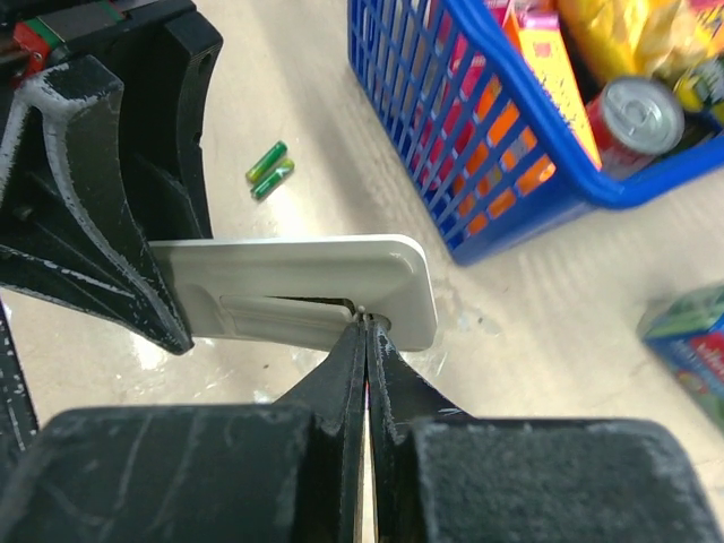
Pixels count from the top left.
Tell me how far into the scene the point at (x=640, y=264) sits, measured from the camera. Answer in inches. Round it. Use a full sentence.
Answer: The distance from the camera to the point at (x=640, y=264) comes out to 16 inches.
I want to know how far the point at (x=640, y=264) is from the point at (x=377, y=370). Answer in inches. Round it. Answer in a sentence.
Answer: The real-world distance between the point at (x=640, y=264) and the point at (x=377, y=370) is approximately 16 inches.
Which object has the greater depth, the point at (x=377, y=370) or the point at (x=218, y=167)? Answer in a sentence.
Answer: Of the point at (x=377, y=370) and the point at (x=218, y=167), the more remote from the camera is the point at (x=218, y=167).
